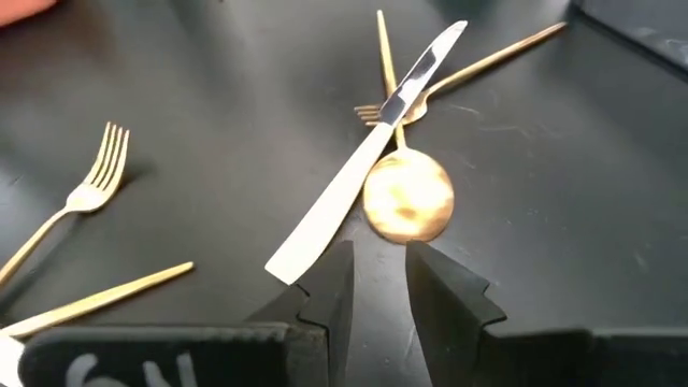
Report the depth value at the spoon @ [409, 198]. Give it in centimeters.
19.7 centimeters.
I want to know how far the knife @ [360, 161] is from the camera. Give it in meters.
0.205 meters.
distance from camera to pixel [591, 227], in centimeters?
18.9 centimeters.
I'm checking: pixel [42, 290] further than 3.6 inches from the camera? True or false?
True.
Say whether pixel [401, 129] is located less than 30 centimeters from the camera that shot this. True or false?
True.
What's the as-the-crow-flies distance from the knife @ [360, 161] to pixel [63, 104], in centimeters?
25.5 centimeters.
